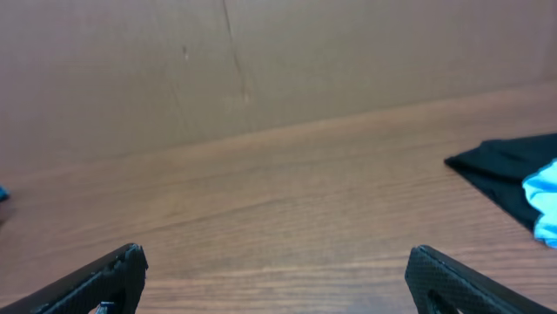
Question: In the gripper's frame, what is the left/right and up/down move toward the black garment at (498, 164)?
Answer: Move the gripper 28.3 cm right and 8.7 cm down.

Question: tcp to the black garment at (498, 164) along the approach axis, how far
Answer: 25.2 cm ahead.

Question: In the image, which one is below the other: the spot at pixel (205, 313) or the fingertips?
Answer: The spot at pixel (205, 313) appears below the fingertips in the image.

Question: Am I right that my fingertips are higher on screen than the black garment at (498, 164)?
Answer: No.

